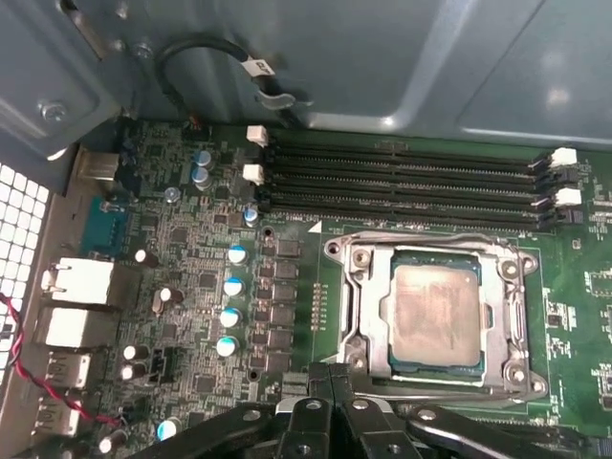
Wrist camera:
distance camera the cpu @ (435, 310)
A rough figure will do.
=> around 17 cm
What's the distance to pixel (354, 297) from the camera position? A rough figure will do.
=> around 17 cm
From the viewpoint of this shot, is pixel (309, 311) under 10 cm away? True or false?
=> false
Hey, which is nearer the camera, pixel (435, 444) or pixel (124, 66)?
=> pixel (435, 444)
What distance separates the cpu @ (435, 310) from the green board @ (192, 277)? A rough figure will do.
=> around 11 cm
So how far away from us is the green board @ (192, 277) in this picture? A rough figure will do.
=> around 18 cm
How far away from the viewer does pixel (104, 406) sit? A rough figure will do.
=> around 16 cm
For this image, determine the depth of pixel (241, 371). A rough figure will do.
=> around 17 cm
